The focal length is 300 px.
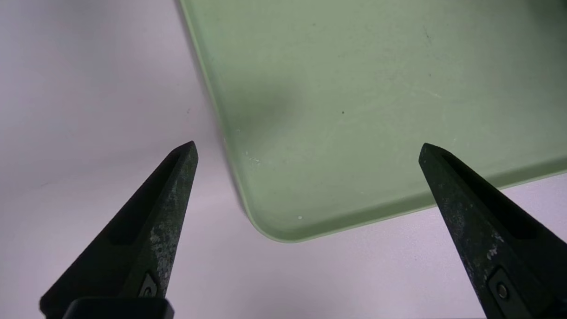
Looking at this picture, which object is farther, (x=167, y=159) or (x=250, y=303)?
(x=250, y=303)

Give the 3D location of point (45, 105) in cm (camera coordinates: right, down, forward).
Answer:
(-17.4, -4.0, 21.8)

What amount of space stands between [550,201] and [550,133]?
0.058 metres

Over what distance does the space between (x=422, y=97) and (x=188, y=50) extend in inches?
6.85

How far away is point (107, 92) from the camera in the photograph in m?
0.217

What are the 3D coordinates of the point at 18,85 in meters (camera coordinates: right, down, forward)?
(-0.190, -0.053, 0.214)

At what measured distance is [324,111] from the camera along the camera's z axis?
8.78 inches

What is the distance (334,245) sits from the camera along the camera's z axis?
0.247m

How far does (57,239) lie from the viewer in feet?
0.788

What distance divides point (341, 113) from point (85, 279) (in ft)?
0.625

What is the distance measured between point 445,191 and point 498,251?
0.098 ft

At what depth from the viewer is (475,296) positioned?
26.2 centimetres

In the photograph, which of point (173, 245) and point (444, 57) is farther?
point (444, 57)

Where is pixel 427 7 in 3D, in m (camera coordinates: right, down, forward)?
(0.102, -0.107, 0.209)

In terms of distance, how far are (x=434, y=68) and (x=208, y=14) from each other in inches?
6.54

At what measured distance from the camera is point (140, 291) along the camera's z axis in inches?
2.83

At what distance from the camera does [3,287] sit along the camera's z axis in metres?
0.248

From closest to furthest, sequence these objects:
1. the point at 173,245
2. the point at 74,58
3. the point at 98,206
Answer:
the point at 173,245, the point at 74,58, the point at 98,206

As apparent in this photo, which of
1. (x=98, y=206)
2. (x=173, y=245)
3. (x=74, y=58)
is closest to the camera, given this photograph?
(x=173, y=245)

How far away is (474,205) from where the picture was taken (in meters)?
0.085

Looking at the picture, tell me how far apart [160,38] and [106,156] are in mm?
98

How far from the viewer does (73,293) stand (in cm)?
6.2
